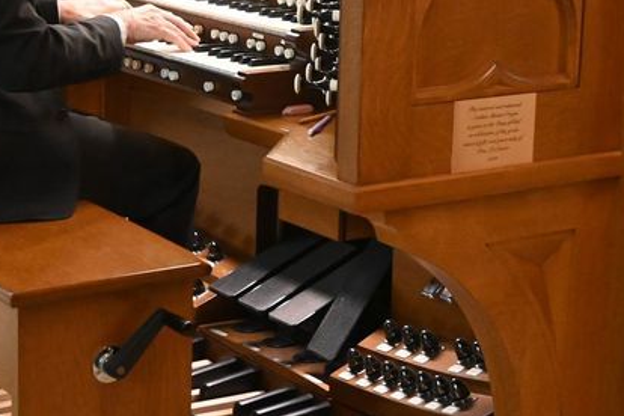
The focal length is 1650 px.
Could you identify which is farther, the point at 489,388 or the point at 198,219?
the point at 198,219

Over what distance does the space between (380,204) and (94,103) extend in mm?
1980

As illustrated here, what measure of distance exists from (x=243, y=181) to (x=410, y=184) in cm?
158

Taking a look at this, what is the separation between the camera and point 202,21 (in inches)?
139

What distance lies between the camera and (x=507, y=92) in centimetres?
247

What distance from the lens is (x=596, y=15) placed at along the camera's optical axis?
2549mm

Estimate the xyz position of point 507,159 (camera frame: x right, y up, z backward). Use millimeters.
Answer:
(293, 74, -2494)

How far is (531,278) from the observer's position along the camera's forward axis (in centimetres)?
260

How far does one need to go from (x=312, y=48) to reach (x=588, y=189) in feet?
2.20

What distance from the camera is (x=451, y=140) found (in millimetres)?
2429

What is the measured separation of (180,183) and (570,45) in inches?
40.5

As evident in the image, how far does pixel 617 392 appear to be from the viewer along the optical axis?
106 inches

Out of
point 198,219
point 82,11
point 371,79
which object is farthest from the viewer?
point 198,219

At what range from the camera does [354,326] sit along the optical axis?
11.0ft

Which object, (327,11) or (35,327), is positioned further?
(327,11)

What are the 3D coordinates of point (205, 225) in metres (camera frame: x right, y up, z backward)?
(-0.26, -0.04, -4.05)

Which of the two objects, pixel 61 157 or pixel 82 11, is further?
pixel 82 11

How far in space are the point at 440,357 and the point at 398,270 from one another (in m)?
0.26

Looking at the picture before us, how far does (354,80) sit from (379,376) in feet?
3.19

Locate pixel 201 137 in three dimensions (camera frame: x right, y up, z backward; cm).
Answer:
(-27, 17, -404)

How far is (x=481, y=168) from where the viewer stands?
2.47 meters

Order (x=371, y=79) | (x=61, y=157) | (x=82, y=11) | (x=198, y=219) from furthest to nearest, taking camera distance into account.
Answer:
(x=198, y=219) > (x=82, y=11) > (x=61, y=157) > (x=371, y=79)

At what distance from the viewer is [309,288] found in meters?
3.53
